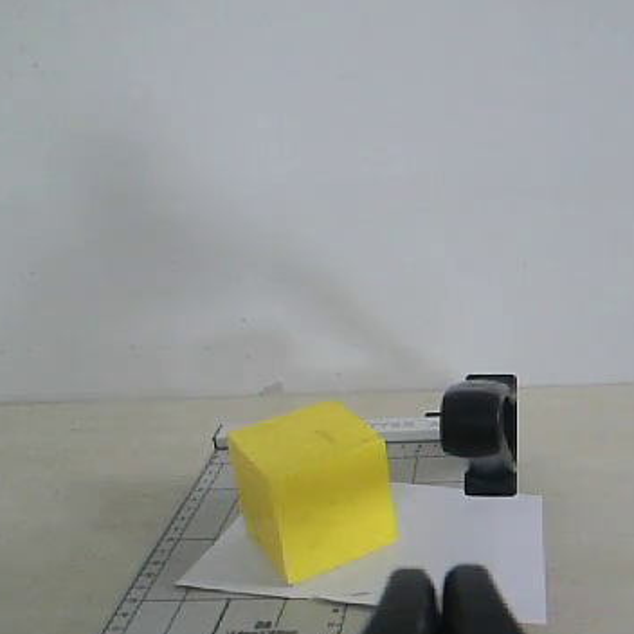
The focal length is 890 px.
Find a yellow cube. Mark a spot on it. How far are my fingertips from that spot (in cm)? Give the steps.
Where the fingertips would meet: at (438, 628), depth ≈ 12.0 cm
Yellow cube: at (310, 467), depth ≈ 41.9 cm
Forward = object depth − fingertip depth = 41.9 − 12.0 = 29.9 cm
Right of the fingertips ≈ -6.2 cm
Down from the fingertips ≈ 0.3 cm
Total distance = √(forward² + right² + down²) = √(29.9² + (-6.2)² + 0.3²) = 30.5 cm
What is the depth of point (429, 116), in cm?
63.0
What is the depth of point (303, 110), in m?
0.638
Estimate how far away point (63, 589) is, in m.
0.517
